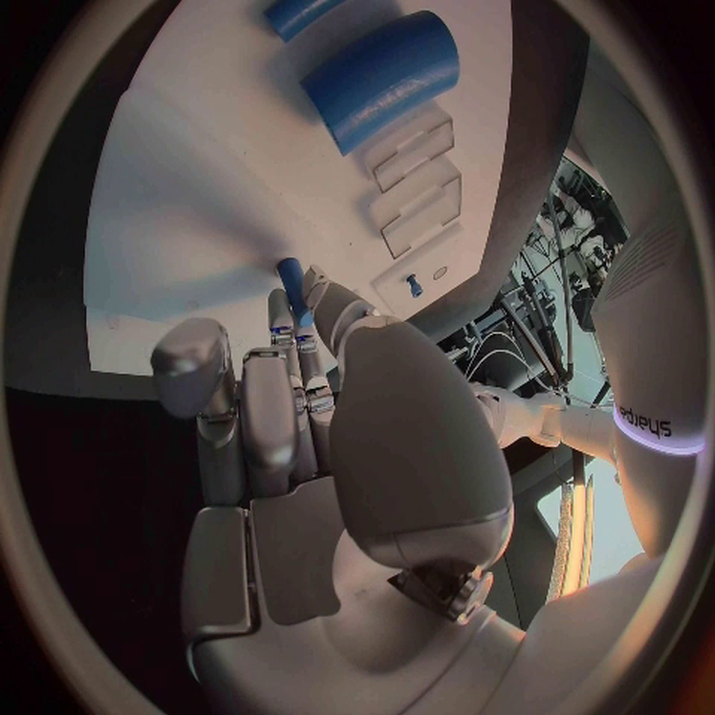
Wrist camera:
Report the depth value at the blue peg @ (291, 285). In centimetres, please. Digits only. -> 12.6
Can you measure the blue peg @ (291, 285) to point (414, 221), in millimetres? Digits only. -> 97
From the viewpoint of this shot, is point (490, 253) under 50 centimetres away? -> yep
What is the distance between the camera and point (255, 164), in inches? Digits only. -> 3.0
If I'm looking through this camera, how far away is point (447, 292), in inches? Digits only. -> 13.0
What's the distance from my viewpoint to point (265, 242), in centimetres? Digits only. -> 11.7
